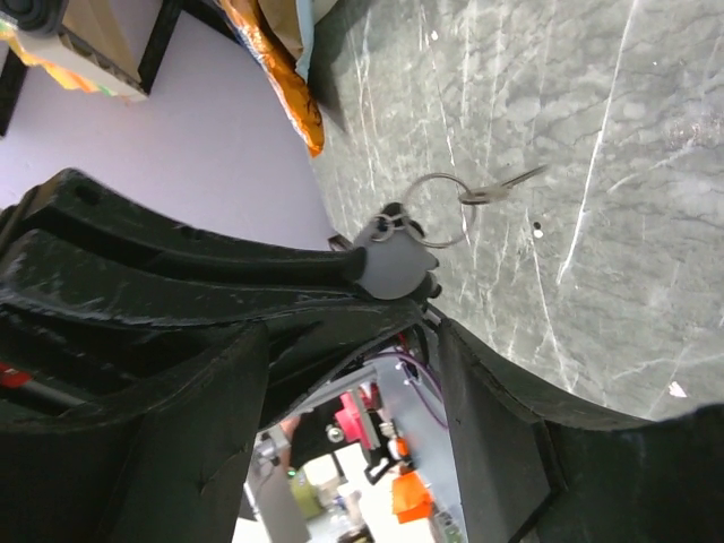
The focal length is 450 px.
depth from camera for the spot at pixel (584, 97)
196 millimetres
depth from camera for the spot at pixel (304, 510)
2991 millimetres
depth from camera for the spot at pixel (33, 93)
645 millimetres
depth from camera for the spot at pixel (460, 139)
305 millimetres
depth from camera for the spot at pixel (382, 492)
2576 millimetres
